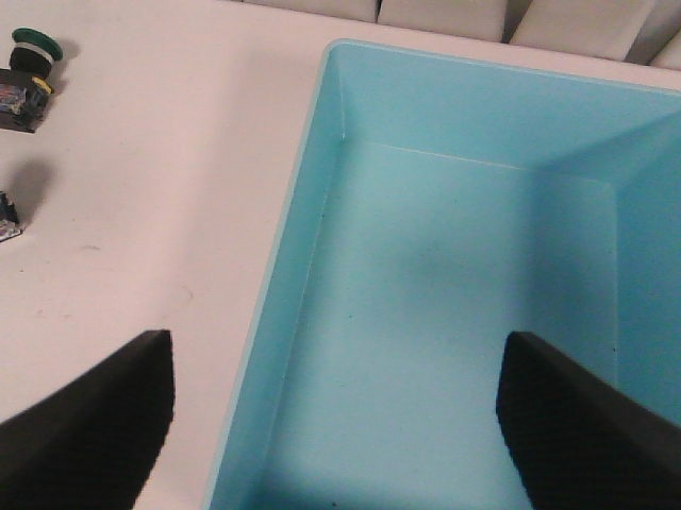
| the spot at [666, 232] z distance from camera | 0.330 m |
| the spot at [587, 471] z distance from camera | 0.083 m |
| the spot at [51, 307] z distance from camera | 0.375 m |
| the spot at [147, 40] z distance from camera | 0.464 m |
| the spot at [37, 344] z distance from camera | 0.366 m |
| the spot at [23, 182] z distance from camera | 0.411 m |
